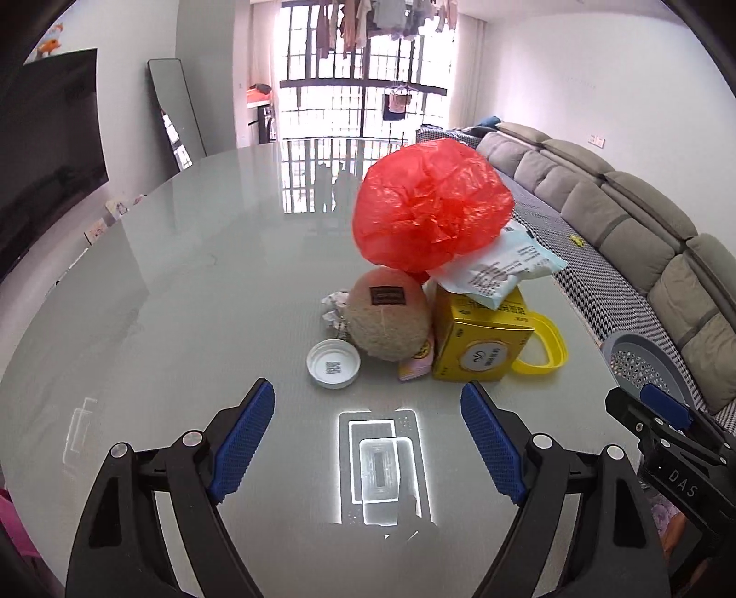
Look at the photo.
what is distance of the brown coconut @ (x=389, y=318) to the camera
Use a full sentence.
Along the camera's viewing axis, the brown coconut @ (x=389, y=318) is 20.5 centimeters out.
Please tell me the depth of the pale blue packet @ (x=502, y=267) as seen from the camera. Use a full sentence.
Along the camera's viewing axis, the pale blue packet @ (x=502, y=267) is 18.8 centimeters out.
Between the red plastic bag @ (x=430, y=207) and the yellow box @ (x=479, y=343), which is further from where the shot was taken? Use a full sentence.
Depth comparison of the yellow box @ (x=479, y=343) and the red plastic bag @ (x=430, y=207): the farther is the yellow box.
Taking point (x=482, y=232) as the reference, how far behind it is the white lid @ (x=334, y=364) in depth? Use a full sentence.
The range offset of the white lid @ (x=334, y=364) beyond point (x=482, y=232) is 3.6 centimeters.
Which one's nearer, point (x=285, y=440) or point (x=211, y=300)? Use a full sentence.
Looking at point (x=285, y=440) and point (x=211, y=300), what sits nearer the lens is point (x=285, y=440).
Estimate the real-world distance between the yellow box @ (x=479, y=343) and the red plastic bag @ (x=430, y=207). Use a full sentence.
Measured in 3D, the distance from the yellow box @ (x=479, y=343) to the red plastic bag @ (x=430, y=207) is 10.1 centimeters.
